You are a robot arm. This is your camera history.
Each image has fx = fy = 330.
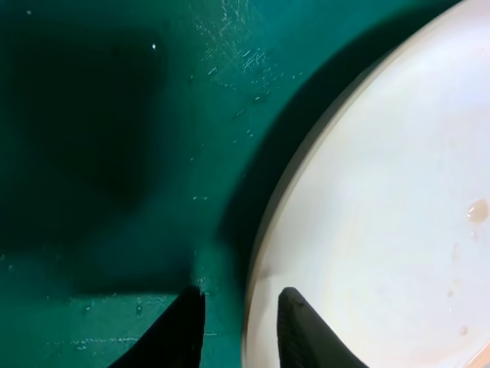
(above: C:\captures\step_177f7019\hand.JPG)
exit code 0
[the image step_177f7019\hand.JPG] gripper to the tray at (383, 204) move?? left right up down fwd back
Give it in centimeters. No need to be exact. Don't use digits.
right by five centimetres, up by two centimetres, forward by two centimetres
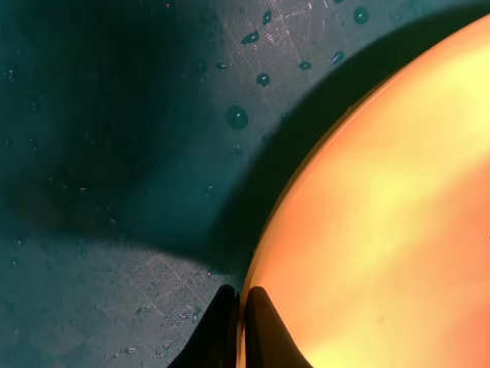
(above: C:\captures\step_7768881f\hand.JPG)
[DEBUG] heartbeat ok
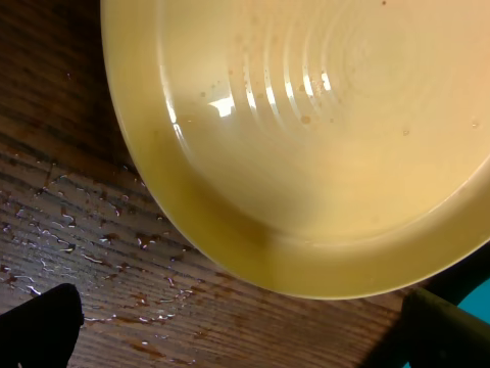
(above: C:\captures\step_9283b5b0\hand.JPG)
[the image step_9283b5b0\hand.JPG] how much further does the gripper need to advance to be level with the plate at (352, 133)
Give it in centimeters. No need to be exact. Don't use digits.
six centimetres
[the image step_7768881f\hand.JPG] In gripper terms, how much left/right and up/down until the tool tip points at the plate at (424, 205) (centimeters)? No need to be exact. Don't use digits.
right by six centimetres, up by two centimetres
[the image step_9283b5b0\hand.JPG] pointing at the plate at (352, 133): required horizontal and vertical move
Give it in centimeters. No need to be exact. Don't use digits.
right by five centimetres, up by three centimetres
